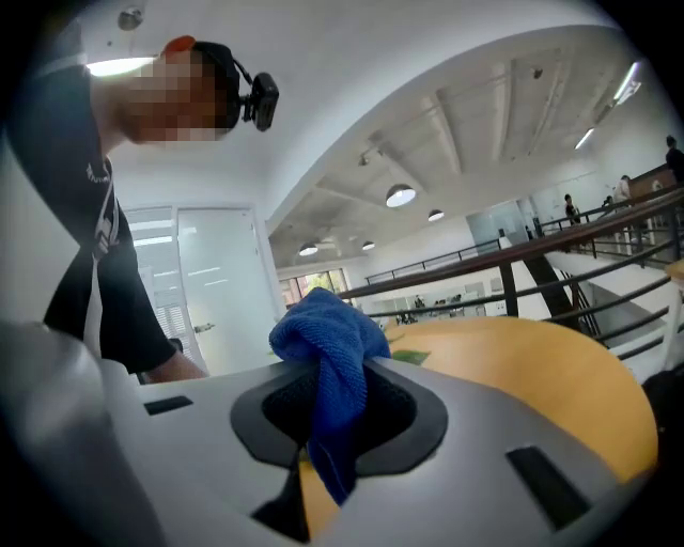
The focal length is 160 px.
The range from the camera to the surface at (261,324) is 171.0 centimeters.
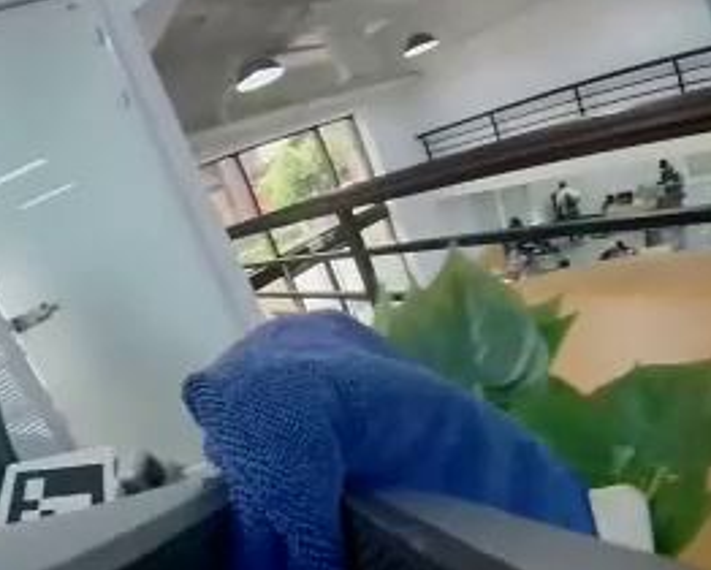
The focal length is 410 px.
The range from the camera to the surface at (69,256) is 146.5 centimeters.
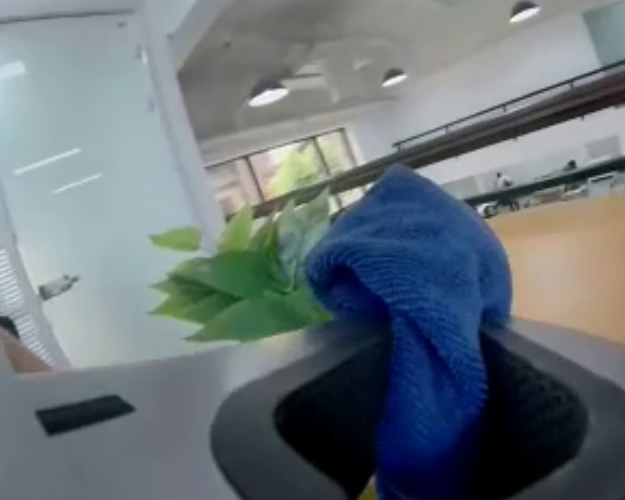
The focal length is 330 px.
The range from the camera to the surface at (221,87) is 486.6 centimeters.
